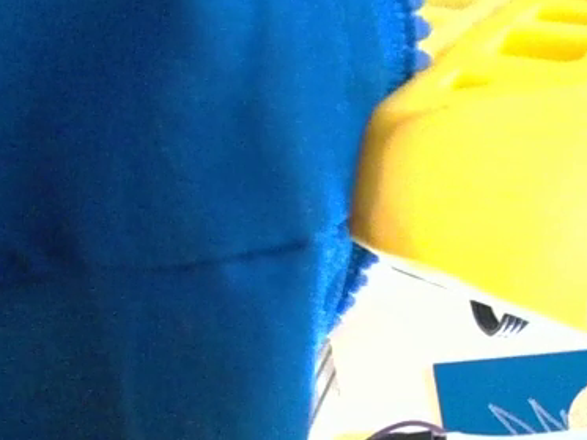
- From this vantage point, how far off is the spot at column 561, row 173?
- 6.9cm
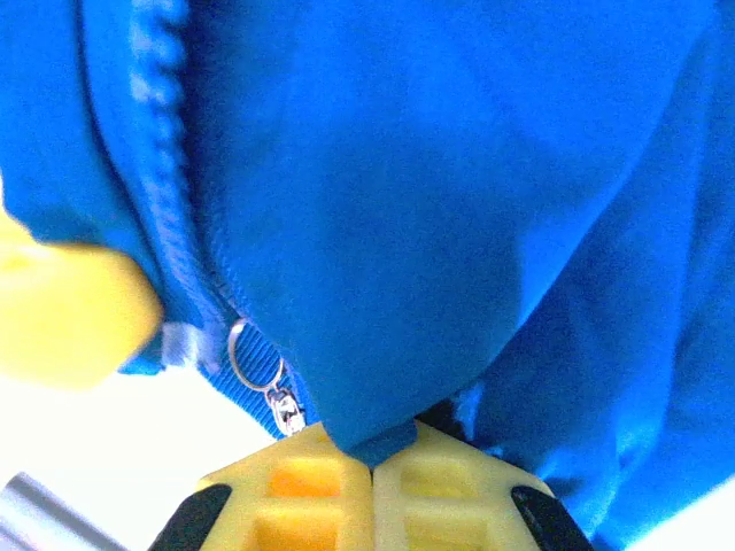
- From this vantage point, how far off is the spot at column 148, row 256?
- 6.8cm
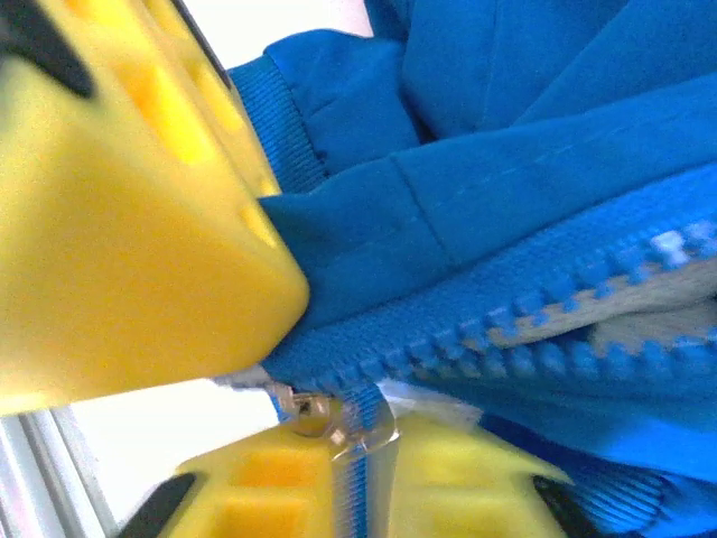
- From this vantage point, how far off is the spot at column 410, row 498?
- 5.9cm
